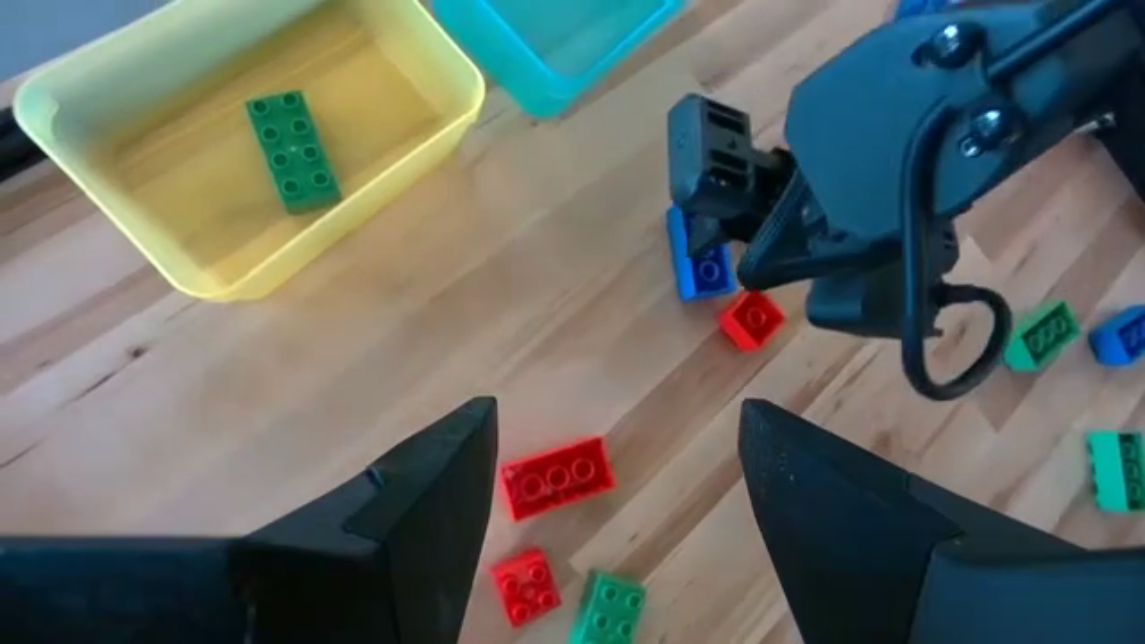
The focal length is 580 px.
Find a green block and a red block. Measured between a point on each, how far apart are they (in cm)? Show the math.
Green block: at (305, 177), depth ≈ 32.4 cm
Red block: at (550, 480), depth ≈ 34.4 cm
Gap across the image ≈ 22.2 cm
Depth gap = 34.4 - 32.4 = 2.0 cm
Total distance = sqrt(gap across the image^2 + depth gap^2) = sqrt(22.2^2 + 2.0^2) = 22.3 cm
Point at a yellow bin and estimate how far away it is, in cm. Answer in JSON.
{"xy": [133, 113], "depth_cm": 30.8}
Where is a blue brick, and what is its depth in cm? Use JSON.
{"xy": [705, 276], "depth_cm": 39.2}
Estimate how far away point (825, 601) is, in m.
0.080
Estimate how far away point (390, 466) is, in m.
0.076
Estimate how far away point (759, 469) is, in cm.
9.9
